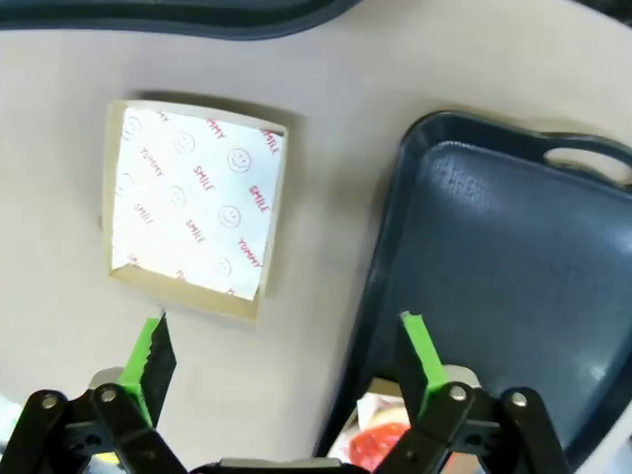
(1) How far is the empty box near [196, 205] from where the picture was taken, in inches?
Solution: The depth is 12.1 inches.
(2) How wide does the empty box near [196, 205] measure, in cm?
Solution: Approximately 13.3 centimetres.
